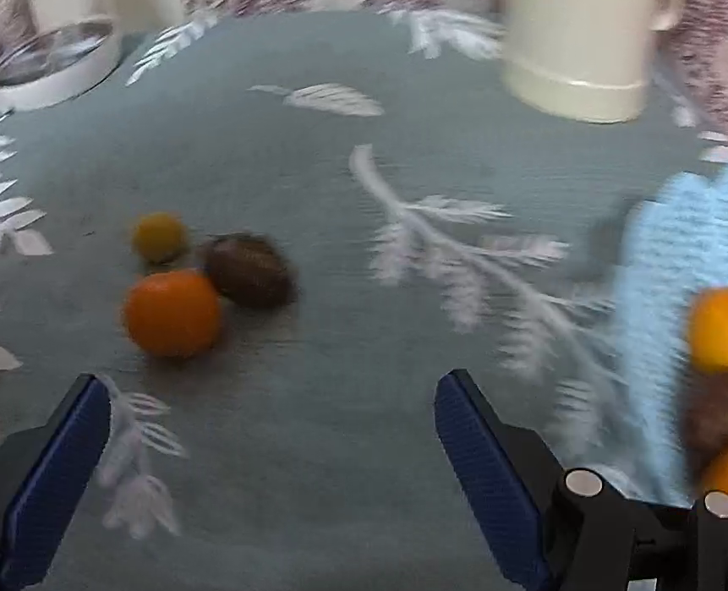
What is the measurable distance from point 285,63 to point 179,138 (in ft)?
0.42

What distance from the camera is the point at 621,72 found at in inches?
12.45

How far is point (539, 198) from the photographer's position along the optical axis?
0.899 ft

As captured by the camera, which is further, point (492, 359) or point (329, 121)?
point (329, 121)

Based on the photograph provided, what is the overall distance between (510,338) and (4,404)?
22.1 centimetres

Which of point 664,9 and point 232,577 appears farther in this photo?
point 664,9

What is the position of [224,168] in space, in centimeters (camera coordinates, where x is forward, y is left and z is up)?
(30.1, 8.4, 7.7)

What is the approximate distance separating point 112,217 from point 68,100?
0.22 metres

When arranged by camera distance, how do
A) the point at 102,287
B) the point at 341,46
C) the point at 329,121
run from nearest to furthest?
the point at 102,287, the point at 329,121, the point at 341,46

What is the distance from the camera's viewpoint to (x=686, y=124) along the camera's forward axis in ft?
1.08

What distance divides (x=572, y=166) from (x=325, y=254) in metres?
0.17

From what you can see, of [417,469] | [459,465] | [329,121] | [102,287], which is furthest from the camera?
[329,121]

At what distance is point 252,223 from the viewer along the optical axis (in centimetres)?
26.6

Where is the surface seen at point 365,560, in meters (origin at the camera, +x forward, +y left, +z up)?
(0.152, -0.004, -0.085)

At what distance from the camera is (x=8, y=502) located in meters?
0.06

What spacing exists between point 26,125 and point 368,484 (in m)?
0.41

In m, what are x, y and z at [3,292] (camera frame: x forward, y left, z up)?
(0.234, 0.193, -0.003)

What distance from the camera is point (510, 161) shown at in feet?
0.98

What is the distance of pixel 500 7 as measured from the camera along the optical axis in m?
0.53

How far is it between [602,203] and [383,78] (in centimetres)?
19.7

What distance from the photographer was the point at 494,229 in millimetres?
257

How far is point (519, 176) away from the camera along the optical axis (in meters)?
0.29
